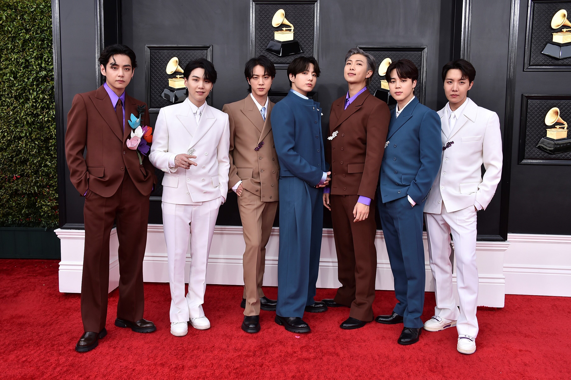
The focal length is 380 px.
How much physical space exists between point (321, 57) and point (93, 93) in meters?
1.85

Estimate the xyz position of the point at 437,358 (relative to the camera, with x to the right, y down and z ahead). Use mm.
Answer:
(894, 990, 2219)

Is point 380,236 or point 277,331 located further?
point 380,236

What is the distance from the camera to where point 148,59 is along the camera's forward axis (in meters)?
3.34

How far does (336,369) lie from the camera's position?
6.88 ft

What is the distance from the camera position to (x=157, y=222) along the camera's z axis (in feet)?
11.2

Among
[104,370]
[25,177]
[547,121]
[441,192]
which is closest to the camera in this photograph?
[104,370]

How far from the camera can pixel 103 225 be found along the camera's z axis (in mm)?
2320

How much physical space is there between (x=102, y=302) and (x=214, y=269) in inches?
44.2

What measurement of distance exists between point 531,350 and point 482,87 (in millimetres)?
1939

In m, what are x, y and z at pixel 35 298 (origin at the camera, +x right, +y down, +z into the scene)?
(-2.00, 0.87, 3.01)

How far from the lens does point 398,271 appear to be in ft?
8.62

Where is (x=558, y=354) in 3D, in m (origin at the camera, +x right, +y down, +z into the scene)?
(1.66, 1.00, 2.29)

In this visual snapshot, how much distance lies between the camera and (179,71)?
332 centimetres

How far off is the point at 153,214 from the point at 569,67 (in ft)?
12.3

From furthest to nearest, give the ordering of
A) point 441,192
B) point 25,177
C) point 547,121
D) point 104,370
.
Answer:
point 25,177 → point 547,121 → point 441,192 → point 104,370

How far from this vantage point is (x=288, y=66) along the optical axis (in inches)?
118

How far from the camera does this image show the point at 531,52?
310 cm

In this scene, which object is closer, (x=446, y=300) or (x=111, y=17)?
(x=446, y=300)

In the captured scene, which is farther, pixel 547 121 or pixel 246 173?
pixel 547 121

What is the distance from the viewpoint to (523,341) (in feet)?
8.02

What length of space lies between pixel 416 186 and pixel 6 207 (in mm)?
4035

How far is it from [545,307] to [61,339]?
11.5ft
